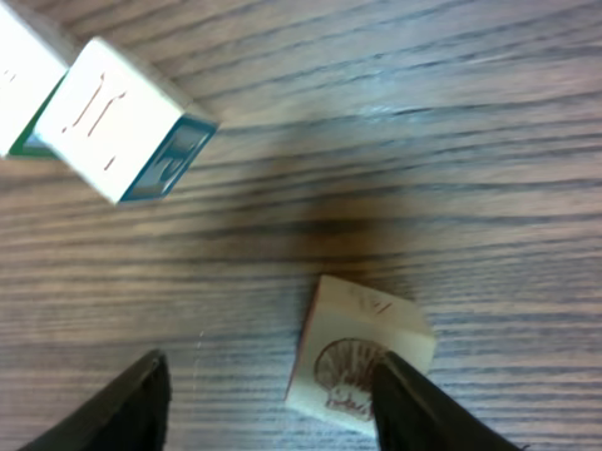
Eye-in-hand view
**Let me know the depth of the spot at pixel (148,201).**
roughly 0.13 m

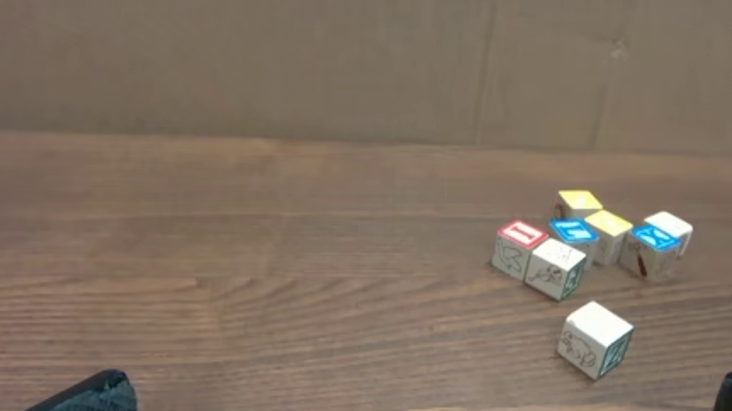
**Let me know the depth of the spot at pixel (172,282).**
roughly 0.39 m

